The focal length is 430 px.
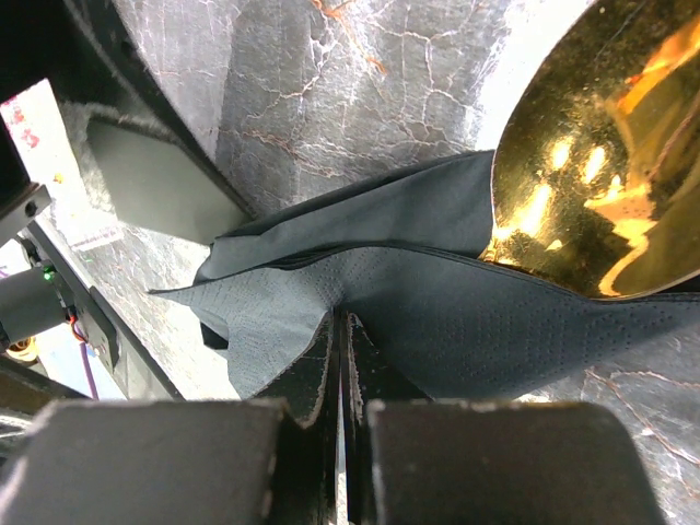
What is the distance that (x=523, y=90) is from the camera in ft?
0.286

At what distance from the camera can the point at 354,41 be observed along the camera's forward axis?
109 millimetres

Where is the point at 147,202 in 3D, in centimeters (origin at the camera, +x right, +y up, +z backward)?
(-7.3, 2.2, -15.5)

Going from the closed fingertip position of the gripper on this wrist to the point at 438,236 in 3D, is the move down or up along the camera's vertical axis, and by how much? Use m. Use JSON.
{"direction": "up", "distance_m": 0.028}

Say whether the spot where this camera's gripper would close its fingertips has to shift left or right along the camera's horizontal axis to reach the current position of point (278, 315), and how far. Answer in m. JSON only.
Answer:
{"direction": "left", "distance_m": 0.026}

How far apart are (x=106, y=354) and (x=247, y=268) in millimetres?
318

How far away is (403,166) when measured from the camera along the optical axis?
4.49 inches

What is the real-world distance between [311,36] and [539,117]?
0.222 feet

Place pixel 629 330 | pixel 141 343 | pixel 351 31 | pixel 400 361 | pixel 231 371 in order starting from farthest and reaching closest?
1. pixel 141 343
2. pixel 231 371
3. pixel 400 361
4. pixel 351 31
5. pixel 629 330

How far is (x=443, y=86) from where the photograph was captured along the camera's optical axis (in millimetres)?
98

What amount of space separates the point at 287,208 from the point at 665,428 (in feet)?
0.394

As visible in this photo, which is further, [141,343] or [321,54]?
[141,343]

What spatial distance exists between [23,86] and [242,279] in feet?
0.301

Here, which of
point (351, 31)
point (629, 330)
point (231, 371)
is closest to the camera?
point (629, 330)

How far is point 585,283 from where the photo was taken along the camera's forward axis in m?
0.090

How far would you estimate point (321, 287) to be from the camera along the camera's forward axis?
144 mm

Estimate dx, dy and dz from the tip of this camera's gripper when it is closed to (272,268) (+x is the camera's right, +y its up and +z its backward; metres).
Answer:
(-0.025, 0.019, -0.006)

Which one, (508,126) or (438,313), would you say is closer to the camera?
(508,126)

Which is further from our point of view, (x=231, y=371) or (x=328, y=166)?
(x=231, y=371)

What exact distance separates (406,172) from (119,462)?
0.095 metres

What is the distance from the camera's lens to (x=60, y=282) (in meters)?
0.414

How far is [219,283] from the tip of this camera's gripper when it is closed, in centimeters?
6.3

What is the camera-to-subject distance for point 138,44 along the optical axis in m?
0.179

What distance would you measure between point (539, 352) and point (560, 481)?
0.076 metres

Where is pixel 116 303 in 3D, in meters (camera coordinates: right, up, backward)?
(-0.193, -0.033, -0.354)

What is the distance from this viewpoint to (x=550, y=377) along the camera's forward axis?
101mm

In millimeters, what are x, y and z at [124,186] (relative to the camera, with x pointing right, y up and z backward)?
(-80, 27, -151)
